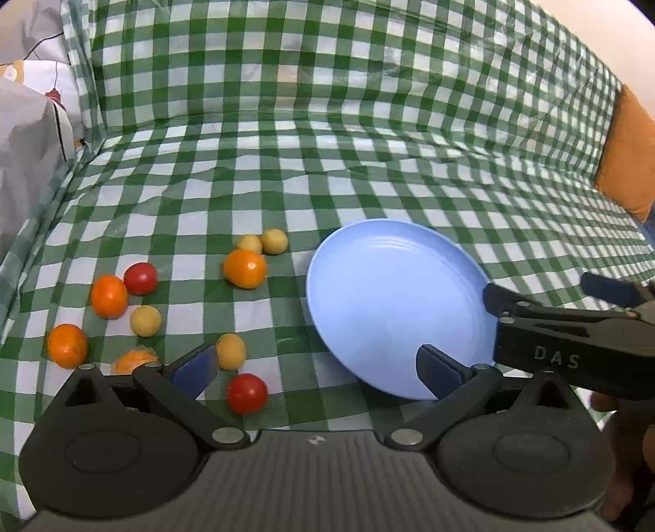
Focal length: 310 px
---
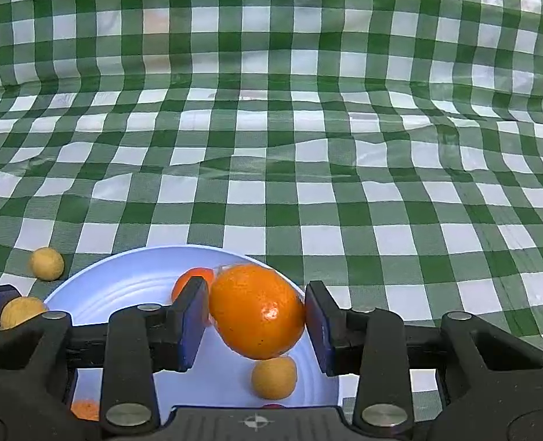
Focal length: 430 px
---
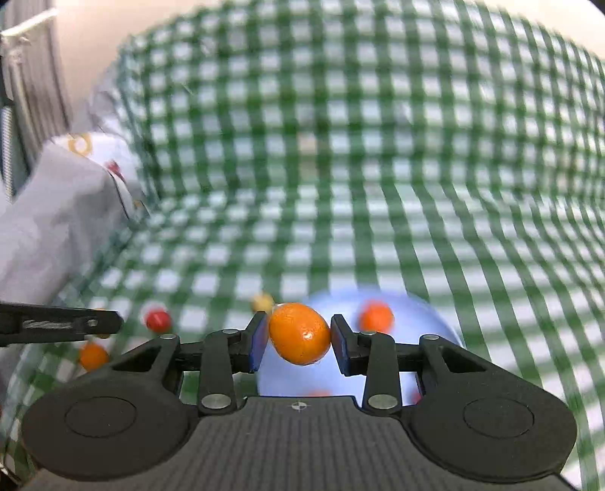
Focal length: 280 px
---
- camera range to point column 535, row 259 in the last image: 13.3 inches.
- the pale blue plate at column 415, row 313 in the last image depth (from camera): 11.2 inches.
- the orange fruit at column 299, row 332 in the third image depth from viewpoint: 5.1 inches.
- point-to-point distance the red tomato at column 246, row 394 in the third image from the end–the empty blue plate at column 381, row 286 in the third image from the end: 6.6 inches.
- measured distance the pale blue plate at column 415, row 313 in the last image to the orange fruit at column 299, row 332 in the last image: 7.9 inches.
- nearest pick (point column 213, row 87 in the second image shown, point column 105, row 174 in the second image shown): Point column 105, row 174 in the second image shown.
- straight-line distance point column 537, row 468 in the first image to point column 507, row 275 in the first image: 14.7 inches.
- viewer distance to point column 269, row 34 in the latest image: 16.1 inches.
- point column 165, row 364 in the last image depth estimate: 2.8 inches.
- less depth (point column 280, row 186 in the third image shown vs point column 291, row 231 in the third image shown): Point column 291, row 231 in the third image shown.
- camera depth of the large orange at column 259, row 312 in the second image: 5.2 inches.
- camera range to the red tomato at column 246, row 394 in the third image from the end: 7.5 inches.
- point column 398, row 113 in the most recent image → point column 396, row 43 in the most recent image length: 5.6 inches.
